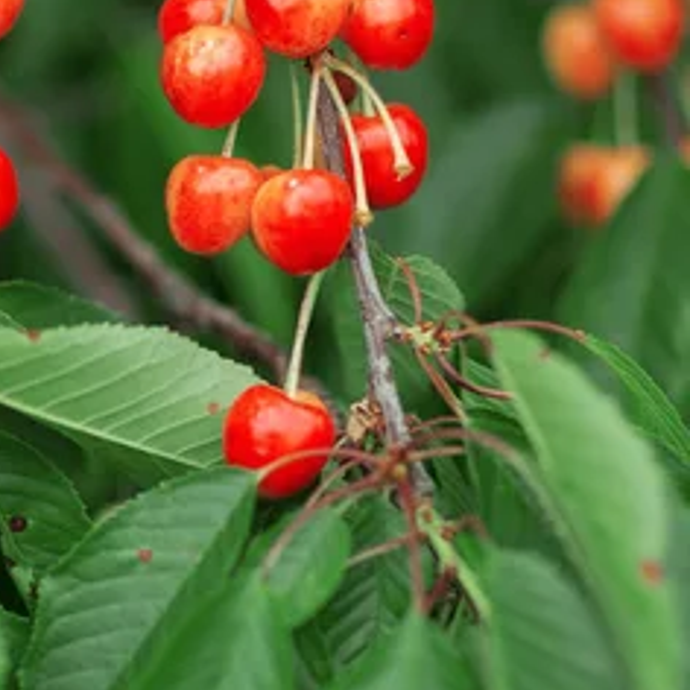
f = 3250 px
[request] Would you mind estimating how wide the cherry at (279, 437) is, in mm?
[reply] 20 millimeters
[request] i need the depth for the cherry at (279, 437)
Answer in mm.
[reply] 579 millimeters
